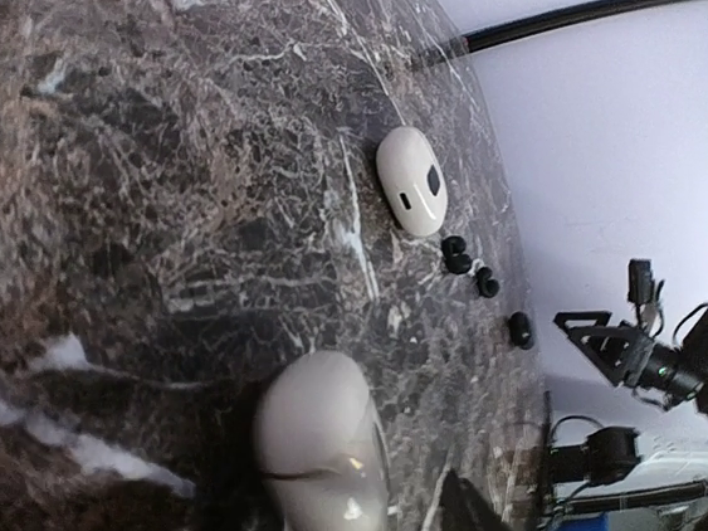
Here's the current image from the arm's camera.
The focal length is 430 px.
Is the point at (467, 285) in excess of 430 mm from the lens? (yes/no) No
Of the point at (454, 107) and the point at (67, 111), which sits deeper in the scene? The point at (454, 107)
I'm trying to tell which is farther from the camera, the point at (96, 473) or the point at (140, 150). The point at (140, 150)
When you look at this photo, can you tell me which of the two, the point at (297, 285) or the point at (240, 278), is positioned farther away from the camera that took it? The point at (297, 285)
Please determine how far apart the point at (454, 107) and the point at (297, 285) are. Approx. 369 mm
